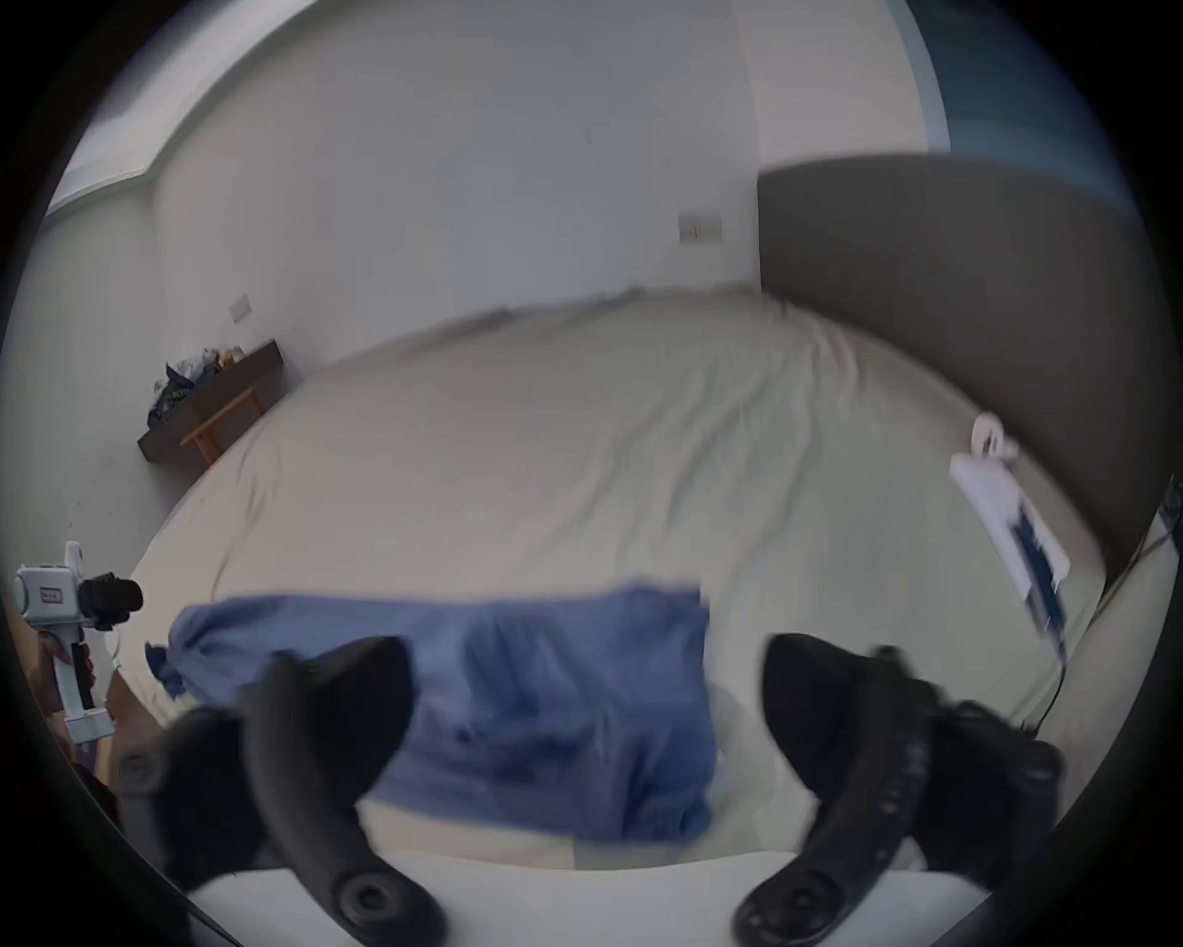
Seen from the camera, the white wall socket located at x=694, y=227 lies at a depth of one hundred ten centimetres.
